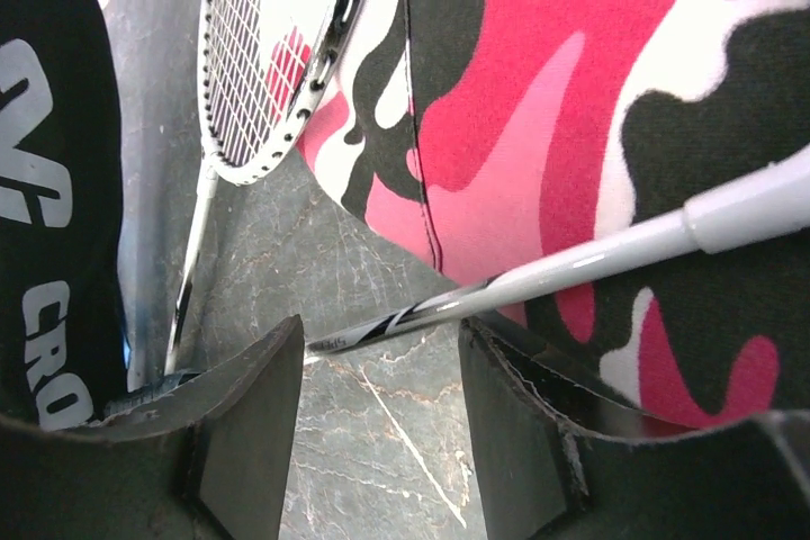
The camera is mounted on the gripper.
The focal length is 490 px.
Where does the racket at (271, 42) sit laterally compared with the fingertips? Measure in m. My estimate is 0.041 meters left.
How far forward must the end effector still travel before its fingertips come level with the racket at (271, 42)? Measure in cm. Looks like 9.9 centimeters.
